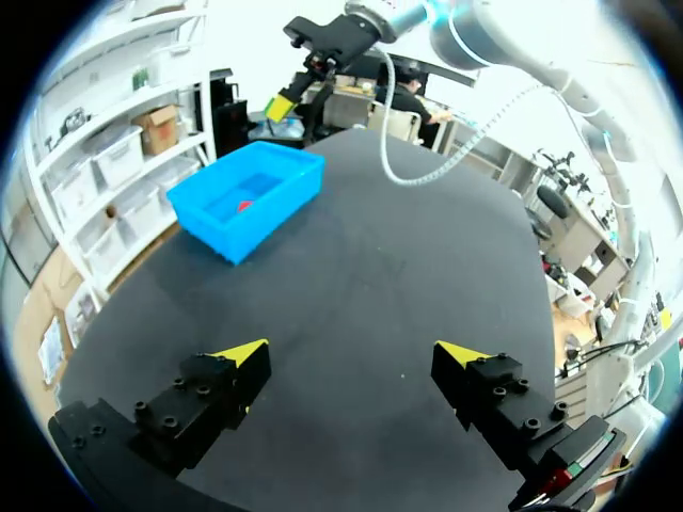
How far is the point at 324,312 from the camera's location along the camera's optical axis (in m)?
0.254

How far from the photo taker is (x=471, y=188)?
57.4 cm

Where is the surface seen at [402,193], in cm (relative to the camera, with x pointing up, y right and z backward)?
(14.6, 11.1, -46.3)

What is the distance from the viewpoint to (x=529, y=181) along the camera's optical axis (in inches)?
76.51

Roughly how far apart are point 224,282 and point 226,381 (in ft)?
0.735

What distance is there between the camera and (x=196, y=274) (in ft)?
0.827

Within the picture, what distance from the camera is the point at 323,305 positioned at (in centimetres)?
25.9

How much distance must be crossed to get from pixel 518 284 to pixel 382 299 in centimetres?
28.5

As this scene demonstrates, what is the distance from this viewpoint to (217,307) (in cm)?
22.9

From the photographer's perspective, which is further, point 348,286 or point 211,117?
point 211,117

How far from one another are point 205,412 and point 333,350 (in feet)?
0.614

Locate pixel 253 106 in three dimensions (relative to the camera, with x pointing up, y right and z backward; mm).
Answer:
(1545, -974, -1699)

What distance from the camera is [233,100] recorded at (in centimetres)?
122.2

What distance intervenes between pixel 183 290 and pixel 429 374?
319 millimetres

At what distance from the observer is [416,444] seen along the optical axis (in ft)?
0.540

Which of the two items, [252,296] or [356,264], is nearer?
[252,296]

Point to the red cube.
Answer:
(245, 206)
